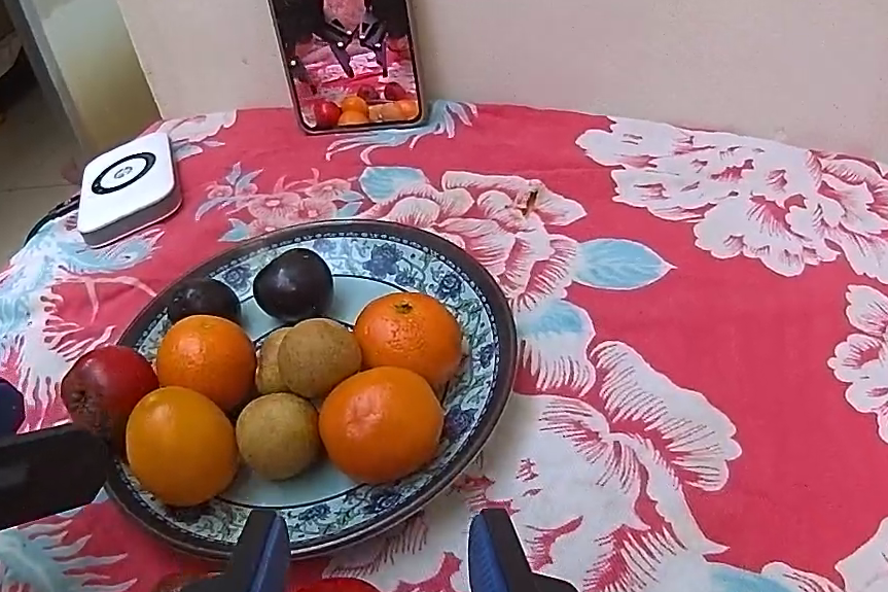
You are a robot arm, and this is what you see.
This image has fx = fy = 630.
Which way must the camera pan, left or right, for the tan round fruit at <280, 442> to arrive at the middle of the frame?
Answer: Left.
Laying a cloth over one half of the frame, right or left, which half leaves the part of the cloth at <806, 422> uncovered?
Answer: Left.
For someone facing the lens head-on, which arm, right or left, would have to reach across their body to touch the tan round fruit at <280, 442>?
Answer: Left.
